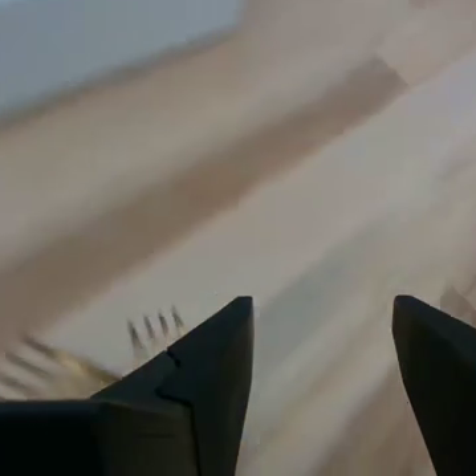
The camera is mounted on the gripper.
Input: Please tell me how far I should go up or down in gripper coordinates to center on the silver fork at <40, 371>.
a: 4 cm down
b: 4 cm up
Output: a
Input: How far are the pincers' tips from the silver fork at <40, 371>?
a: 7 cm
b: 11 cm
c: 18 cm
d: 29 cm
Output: b
